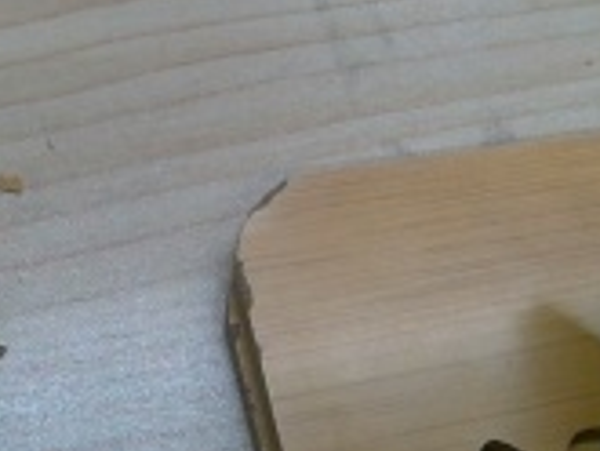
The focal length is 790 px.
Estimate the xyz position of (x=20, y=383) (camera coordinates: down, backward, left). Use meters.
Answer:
(0.020, -0.097, 0.036)

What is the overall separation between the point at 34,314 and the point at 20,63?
1.61 inches

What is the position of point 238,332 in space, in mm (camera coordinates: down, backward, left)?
(14, -102, 8)

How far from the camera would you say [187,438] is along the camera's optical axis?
3.91 inches

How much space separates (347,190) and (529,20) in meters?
0.056

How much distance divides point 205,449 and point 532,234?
2.05 inches

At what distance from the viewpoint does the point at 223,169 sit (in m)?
0.117

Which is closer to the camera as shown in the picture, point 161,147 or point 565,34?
point 161,147

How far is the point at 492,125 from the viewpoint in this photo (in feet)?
0.426

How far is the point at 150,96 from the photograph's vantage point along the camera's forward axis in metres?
0.119

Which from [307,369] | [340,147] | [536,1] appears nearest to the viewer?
[307,369]

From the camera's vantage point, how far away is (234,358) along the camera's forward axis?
10.5 cm

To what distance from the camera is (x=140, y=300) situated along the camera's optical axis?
0.105m

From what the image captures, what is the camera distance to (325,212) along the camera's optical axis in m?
0.107

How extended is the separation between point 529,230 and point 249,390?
4.4 centimetres

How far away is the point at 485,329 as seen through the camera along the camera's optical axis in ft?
0.342

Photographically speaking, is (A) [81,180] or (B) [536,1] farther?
(B) [536,1]

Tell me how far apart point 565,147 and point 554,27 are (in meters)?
0.032

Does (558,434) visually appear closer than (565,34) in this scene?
Yes

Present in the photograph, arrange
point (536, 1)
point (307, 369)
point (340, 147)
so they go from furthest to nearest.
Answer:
point (536, 1) → point (340, 147) → point (307, 369)

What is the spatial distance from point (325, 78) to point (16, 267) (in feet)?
0.186

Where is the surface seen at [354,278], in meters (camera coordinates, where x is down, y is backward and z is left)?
(0.007, -0.103, -0.007)

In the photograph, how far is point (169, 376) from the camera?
102 millimetres
